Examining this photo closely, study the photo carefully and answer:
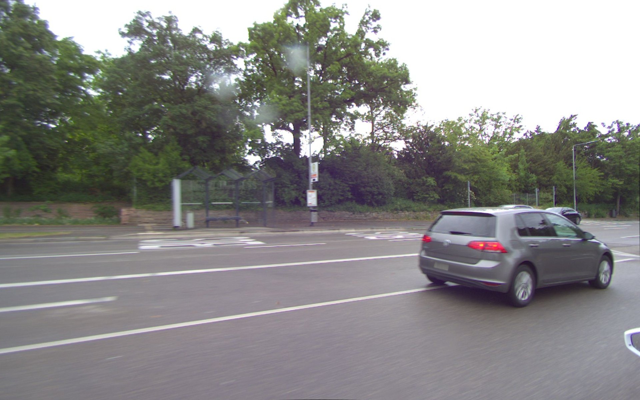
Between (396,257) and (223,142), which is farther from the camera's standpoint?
(223,142)

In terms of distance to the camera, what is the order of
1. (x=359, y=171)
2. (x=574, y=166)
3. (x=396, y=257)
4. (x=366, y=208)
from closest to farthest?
(x=396, y=257) → (x=366, y=208) → (x=359, y=171) → (x=574, y=166)

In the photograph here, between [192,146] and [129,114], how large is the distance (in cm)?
393

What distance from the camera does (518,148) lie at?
134 ft

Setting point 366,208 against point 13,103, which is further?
point 366,208

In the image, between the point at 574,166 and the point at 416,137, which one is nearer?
the point at 416,137

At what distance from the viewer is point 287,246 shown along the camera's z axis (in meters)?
10.9

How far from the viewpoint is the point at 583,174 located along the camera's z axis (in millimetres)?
37369

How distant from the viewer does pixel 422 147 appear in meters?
30.6

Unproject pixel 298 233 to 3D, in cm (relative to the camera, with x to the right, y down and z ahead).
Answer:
(-107, 137, 1485)

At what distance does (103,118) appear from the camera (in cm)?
2675

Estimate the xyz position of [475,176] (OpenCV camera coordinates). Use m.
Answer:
(14.50, -2.32, 31.11)

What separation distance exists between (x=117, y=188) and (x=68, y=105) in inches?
233

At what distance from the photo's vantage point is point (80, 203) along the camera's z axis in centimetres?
2070

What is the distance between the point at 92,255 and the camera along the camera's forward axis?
851cm

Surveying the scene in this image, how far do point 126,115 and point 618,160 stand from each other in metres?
51.6

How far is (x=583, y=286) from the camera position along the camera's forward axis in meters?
6.09

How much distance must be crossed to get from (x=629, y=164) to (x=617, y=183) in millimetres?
3100

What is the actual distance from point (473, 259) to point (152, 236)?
1169 cm

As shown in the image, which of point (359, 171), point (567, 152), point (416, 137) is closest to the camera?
point (359, 171)

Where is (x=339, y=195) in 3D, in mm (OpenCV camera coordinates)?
(1308, -474, 24768)

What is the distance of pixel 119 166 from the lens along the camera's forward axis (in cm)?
1896

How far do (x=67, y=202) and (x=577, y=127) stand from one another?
58.3 m
